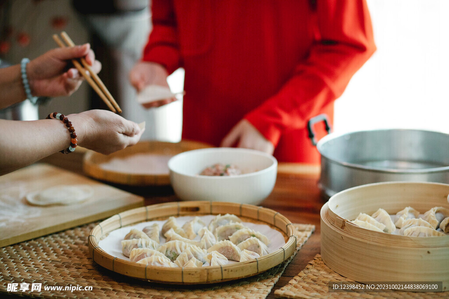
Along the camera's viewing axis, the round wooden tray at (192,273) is 31.5 inches out.
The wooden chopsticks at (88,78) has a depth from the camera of 42.2 inches.
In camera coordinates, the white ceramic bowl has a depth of 40.2 inches.
